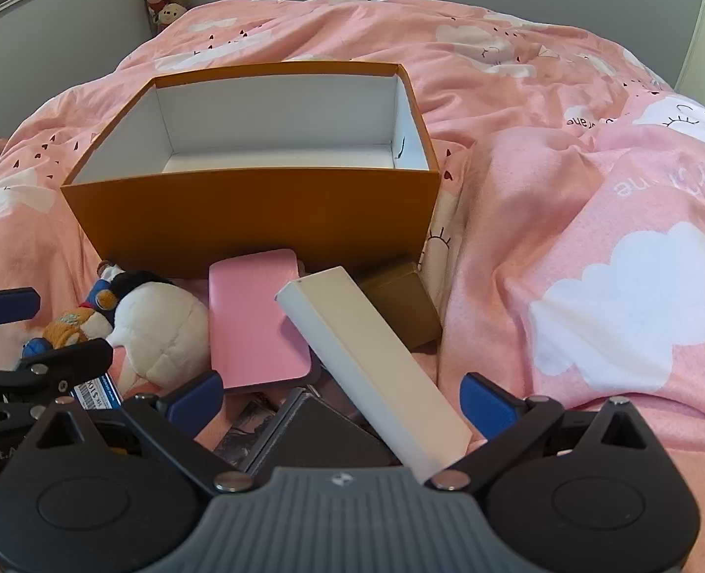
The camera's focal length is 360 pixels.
Camera-wise, the gold box at (x=403, y=299) or the long white box at (x=373, y=363), which is closer?
1: the long white box 2: the gold box
Answer: 1
What's the range from the camera to point (x=564, y=75)?
1: 139.3cm 2: 300.5cm 3: 64.6cm 4: 648.1cm
Answer: 3
How far back from the lens is point (x=533, y=317)?
1: 224.7cm 2: 23.5cm 3: 49.9cm 4: 105.9cm
Answer: 2
Of point (x=617, y=253) and point (x=37, y=234), which sits deeper in the scene?
1: point (x=37, y=234) 2: point (x=617, y=253)
Answer: 1
How far into the scene is point (x=455, y=167), counting from the camera?
1: 37.0cm 2: 23.1cm
Answer: 1
What depth would a depth sensor at the camera report for point (x=381, y=316)?
1: 27.2cm 2: 14.2cm 3: 99.9cm 4: 52.1cm
Answer: 1
